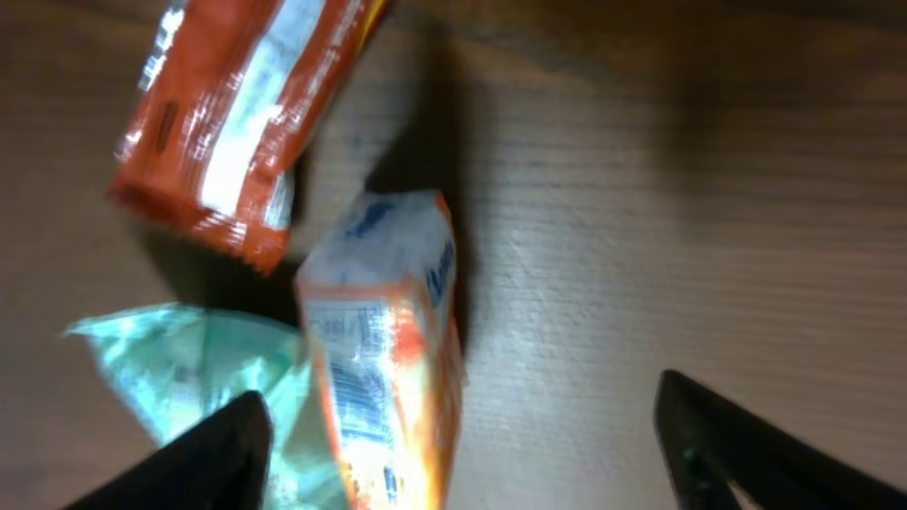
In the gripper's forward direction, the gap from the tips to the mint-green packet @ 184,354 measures 4 centimetres.
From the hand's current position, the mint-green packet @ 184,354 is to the left.
